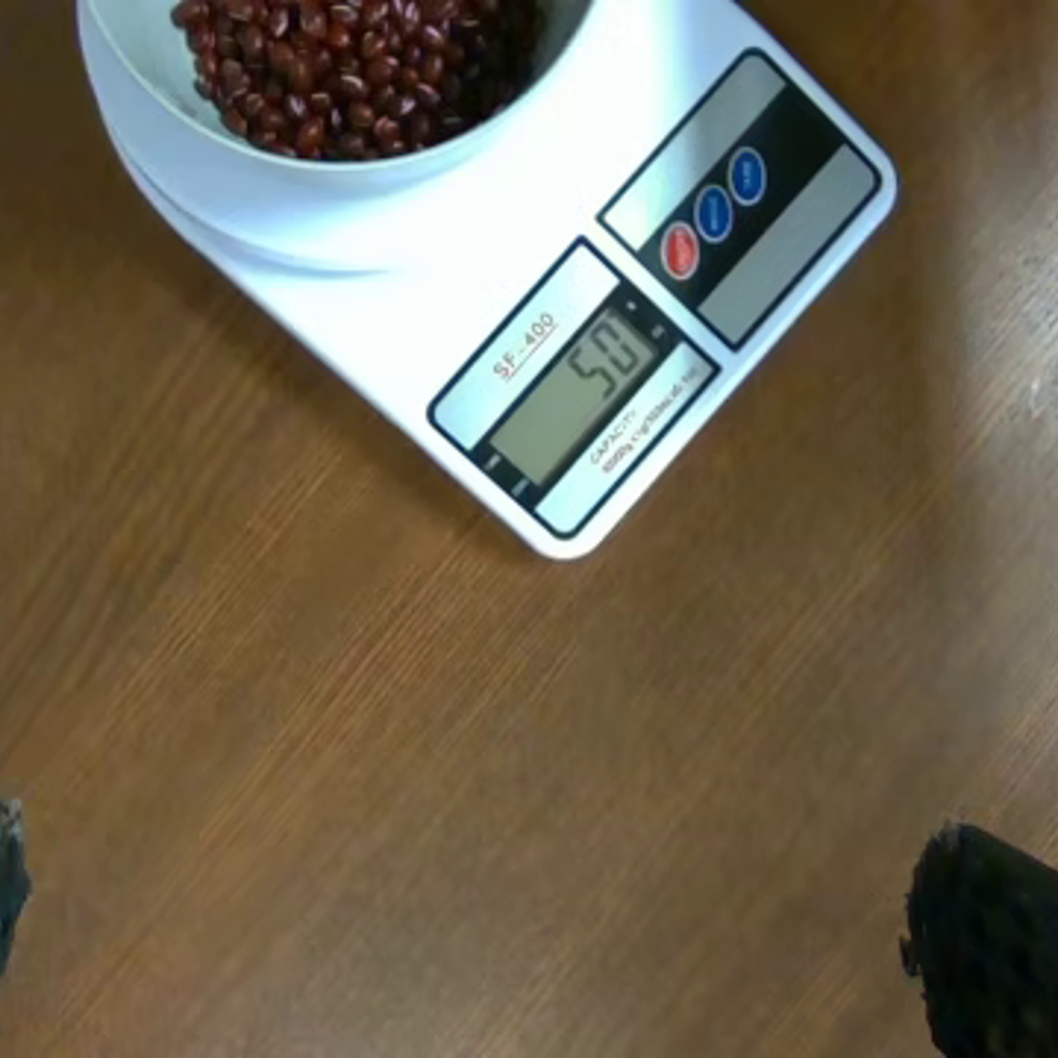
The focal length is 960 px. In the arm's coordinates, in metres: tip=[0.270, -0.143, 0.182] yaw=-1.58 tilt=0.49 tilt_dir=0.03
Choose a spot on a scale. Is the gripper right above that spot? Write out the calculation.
Scale: pixel (630, 245)
Where the gripper would land: (493, 668)
Error right in the image ≈ 0.038 m
Error up in the image ≈ 0.121 m
Image right, in the arm's axes = (cos(yaw), sin(yaw)) = (cos(-1.58), sin(-1.58)) = (-0.009, -1.000)
Image up, in the arm's axes = (-sin(yaw), cos(yaw)) = (1.000, -0.009)
Move = error right × image right + error up × image up = 0.038 × (-0.009, -1.000) + 0.121 × (1.000, -0.009) = (0.121, -0.039) m
New position = tip + move = (0.270, -0.143) + (0.121, -0.039) = (0.391, -0.182) m
Distance to move = √(0.121² + (-0.039)²) = 0.127 m
Lined up (within 0.02 m)? 0.127 ≥ 0.02, so no
